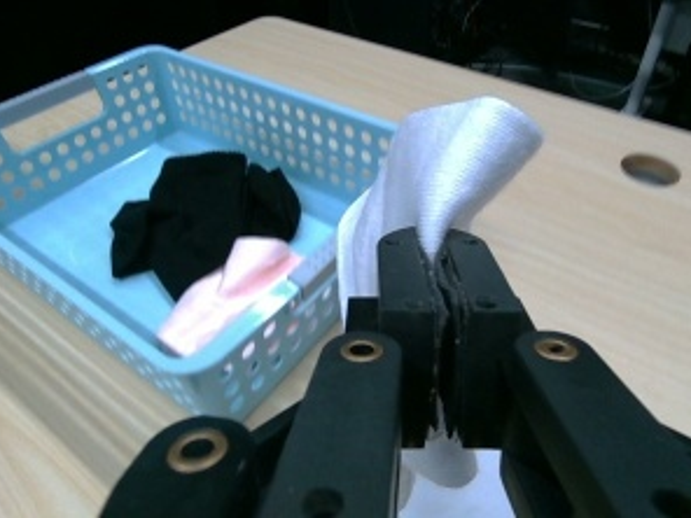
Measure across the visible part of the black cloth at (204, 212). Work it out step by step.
Actual size ≈ 13.7 cm
Endpoints: (112, 262), (281, 172)
Size in pixels = √((281 − 112)² + (262 − 172)²) = 191 px
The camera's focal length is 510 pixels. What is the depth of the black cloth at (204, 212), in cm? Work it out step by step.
Distance from the camera = focal length × actual size ÷ size in pixels = 510 × 13.7 ÷ 191 = 36.6 cm
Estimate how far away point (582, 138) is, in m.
0.479
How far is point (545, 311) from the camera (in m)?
0.331
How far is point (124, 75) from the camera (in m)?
0.458
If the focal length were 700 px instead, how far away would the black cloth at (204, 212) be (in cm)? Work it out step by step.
Distance from the camera = focal length × actual size ÷ size in pixels = 700 × 13.7 ÷ 191 = 50.2 cm
